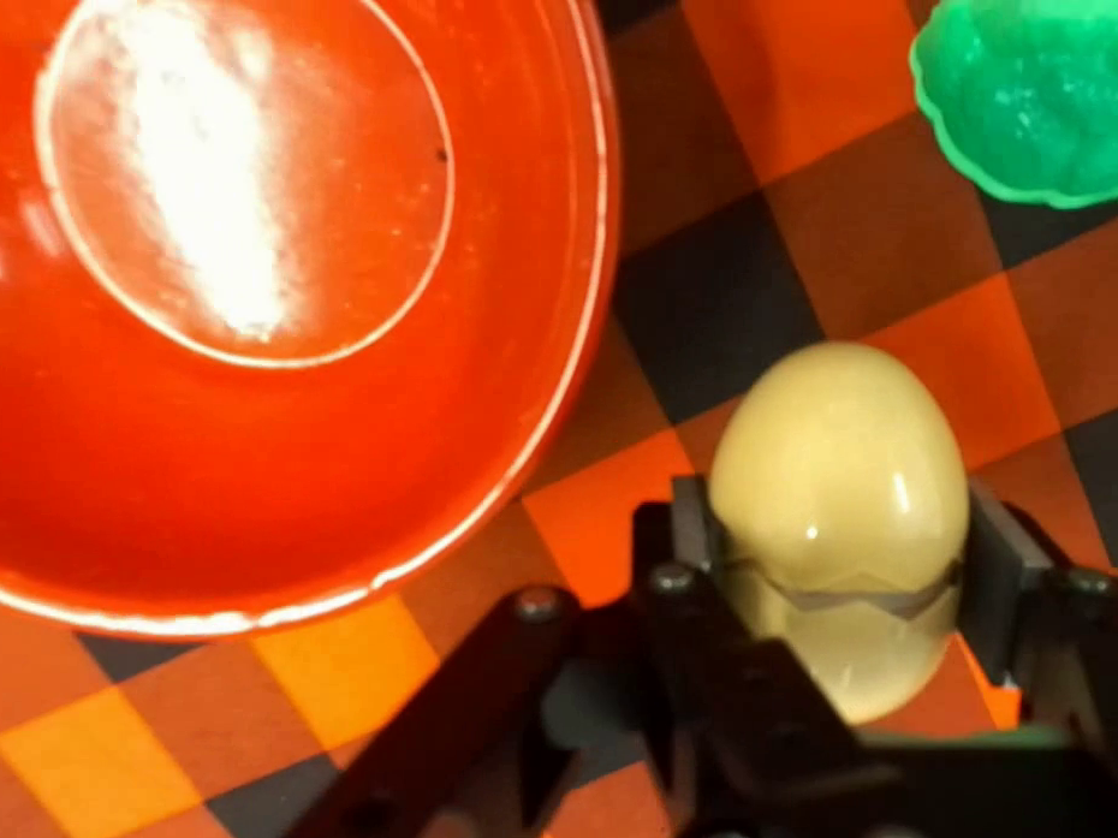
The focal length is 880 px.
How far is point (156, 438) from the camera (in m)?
0.193
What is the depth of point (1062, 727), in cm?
10.7
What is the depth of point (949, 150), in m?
0.164
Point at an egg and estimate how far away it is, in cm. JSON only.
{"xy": [843, 458], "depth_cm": 14.2}
